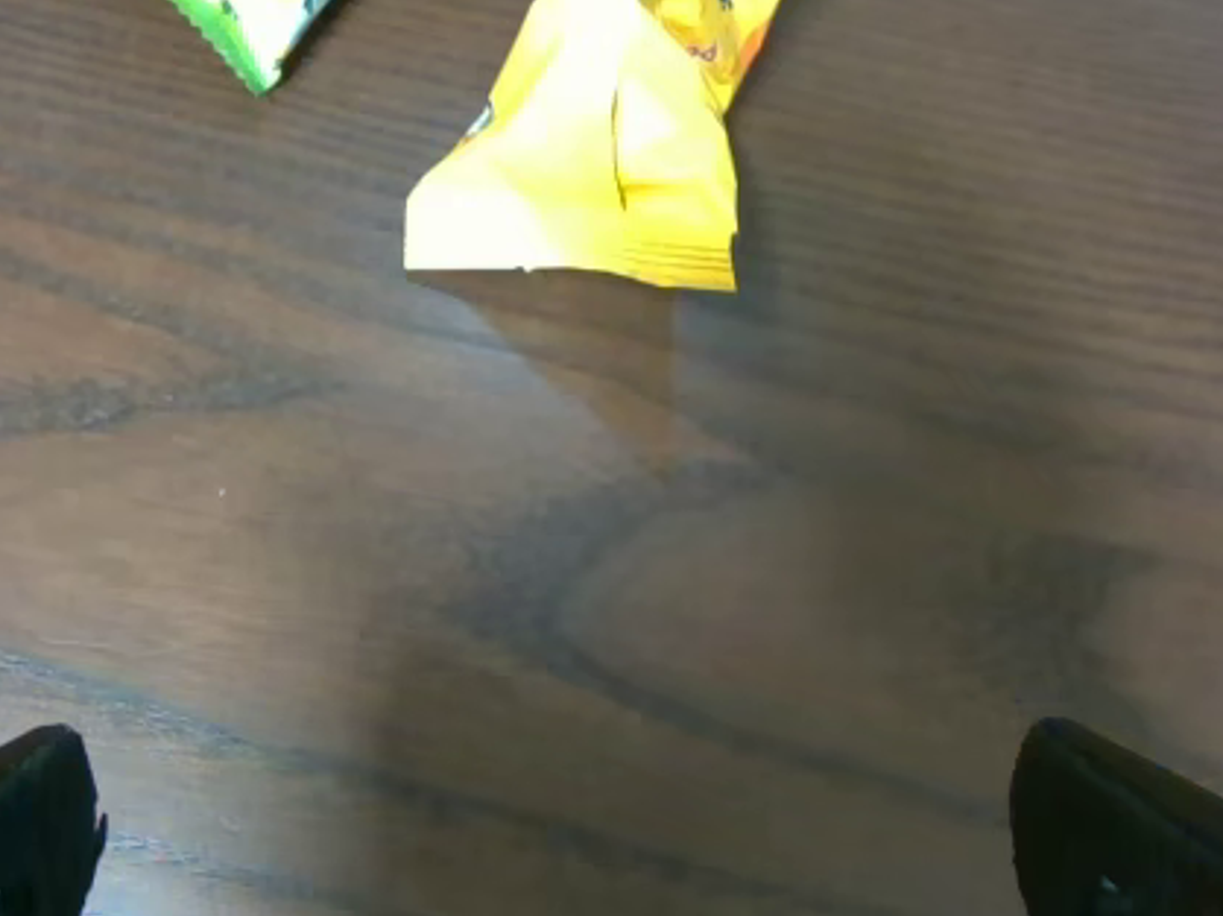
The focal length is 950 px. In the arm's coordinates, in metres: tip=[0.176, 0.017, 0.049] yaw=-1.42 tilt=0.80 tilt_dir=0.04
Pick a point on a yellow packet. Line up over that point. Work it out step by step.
Yellow packet: at (583, 179)
Going straight down, the gripper lands at: (492, 802)
Offset right in the picture ≈ 0.011 m
Offset up in the picture ≈ 0.097 m
Picture right, in the arm's axes = (cos(yaw), sin(yaw)) = (cos(-1.42), sin(-1.42)) = (0.150, -0.989)
Picture up, in the arm's axes = (-sin(yaw), cos(yaw)) = (0.989, 0.150)
Move = offset right × picture right + offset up × picture up = 0.011 × (0.150, -0.989) + 0.097 × (0.989, 0.150) = (0.098, 0.004) m
Goal = tip + move = (0.176, 0.017) + (0.098, 0.004) = (0.274, 0.021) m
Length of the move = √(0.098² + 0.004²) = 0.098 m
Already lined up (within 0.02 m)? 0.098 ≥ 0.02, so no
